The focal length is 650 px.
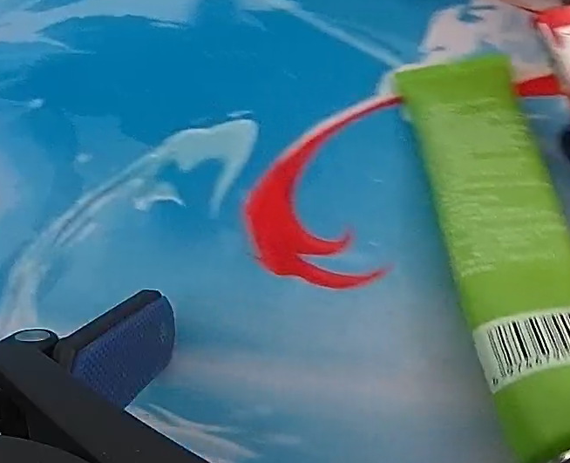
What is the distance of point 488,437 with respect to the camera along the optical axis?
13.6 cm

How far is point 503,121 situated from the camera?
0.565 ft

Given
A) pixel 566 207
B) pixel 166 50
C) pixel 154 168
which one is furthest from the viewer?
pixel 166 50

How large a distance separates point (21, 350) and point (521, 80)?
0.563 ft

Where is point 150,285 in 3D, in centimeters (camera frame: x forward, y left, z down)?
(17.1, 3.6, 1.5)

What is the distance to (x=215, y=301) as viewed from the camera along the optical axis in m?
0.167

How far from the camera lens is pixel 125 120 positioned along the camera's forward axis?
21.1 cm

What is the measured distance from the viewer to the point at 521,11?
0.221 metres

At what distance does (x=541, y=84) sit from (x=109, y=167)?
0.466 feet

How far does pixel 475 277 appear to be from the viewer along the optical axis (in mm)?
146

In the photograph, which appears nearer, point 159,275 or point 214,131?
point 159,275

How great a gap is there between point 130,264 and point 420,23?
13.3cm

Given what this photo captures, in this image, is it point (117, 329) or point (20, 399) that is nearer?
point (20, 399)

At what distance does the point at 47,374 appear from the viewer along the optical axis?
0.295 feet

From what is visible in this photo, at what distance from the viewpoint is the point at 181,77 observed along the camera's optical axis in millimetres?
221

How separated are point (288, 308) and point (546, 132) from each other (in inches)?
3.73

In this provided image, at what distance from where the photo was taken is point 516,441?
127mm

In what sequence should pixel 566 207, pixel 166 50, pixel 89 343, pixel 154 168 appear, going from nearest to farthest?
pixel 89 343
pixel 566 207
pixel 154 168
pixel 166 50

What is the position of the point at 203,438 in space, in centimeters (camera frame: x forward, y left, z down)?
(14.5, 2.0, 4.8)

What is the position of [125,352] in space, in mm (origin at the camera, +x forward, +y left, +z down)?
(126, 32, 24)

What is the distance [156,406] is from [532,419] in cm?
8.5

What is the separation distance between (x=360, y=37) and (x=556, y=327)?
132mm

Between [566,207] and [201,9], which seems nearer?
[566,207]
